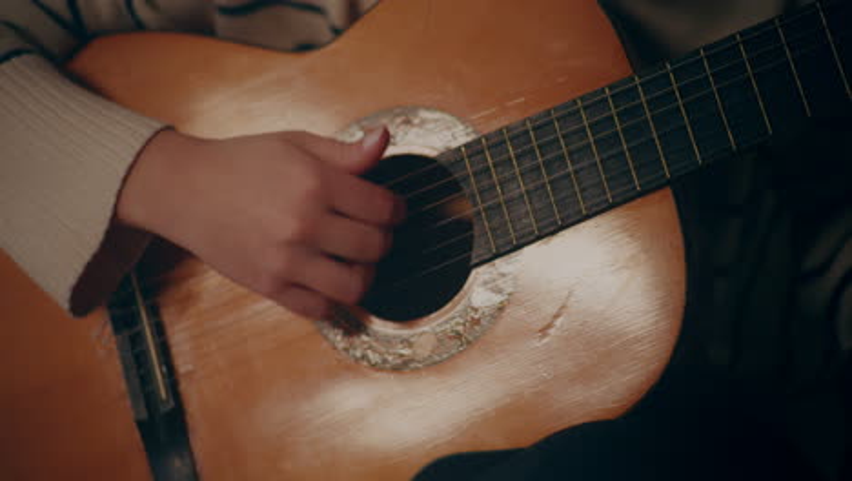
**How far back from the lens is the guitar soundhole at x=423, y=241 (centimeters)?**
approx. 30.4 centimetres

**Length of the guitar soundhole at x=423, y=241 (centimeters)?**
approx. 8.6 centimetres

